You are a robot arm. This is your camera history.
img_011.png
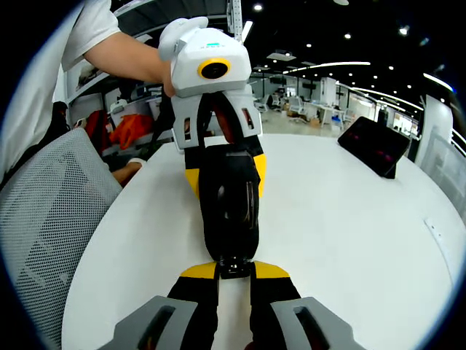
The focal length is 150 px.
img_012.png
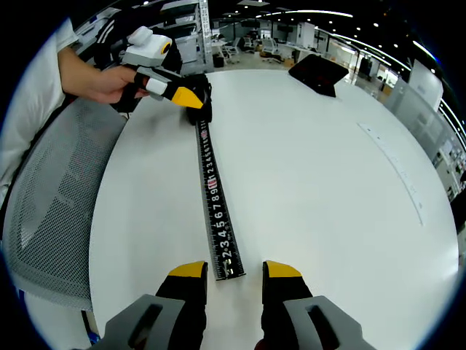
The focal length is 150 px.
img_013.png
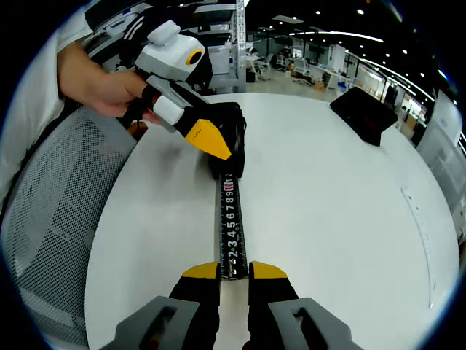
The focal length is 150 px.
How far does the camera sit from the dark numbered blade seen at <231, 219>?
0.5 ft

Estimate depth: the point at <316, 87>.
9.6 ft

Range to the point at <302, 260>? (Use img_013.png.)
0.4 ft

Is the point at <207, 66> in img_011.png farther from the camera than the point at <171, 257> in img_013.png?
no

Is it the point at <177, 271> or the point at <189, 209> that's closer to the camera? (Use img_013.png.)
the point at <177, 271>

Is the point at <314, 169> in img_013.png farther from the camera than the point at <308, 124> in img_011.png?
no

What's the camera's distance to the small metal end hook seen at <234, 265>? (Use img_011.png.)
0.4 ft

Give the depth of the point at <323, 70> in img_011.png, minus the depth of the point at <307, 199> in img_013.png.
11.3 ft

